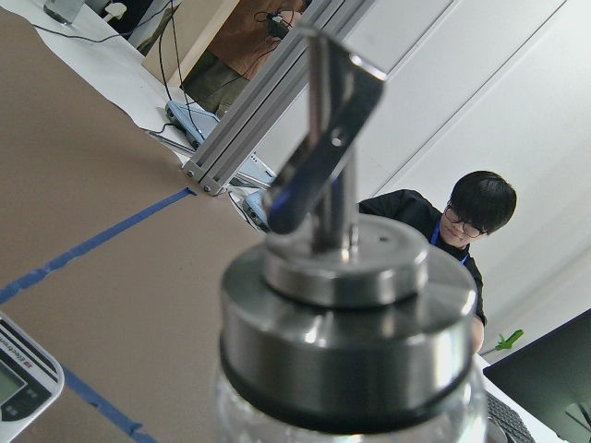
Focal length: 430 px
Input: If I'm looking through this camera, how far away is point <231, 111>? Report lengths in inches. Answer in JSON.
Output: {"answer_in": 23.3}
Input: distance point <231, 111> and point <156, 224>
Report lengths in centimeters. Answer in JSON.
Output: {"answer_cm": 19.8}
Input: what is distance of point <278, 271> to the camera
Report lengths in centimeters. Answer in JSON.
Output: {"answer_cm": 16.2}
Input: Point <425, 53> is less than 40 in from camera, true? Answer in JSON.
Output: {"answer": false}
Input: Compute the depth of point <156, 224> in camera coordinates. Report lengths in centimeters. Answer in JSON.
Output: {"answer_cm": 49.1}
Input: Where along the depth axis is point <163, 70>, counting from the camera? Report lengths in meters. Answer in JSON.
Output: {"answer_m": 1.218}
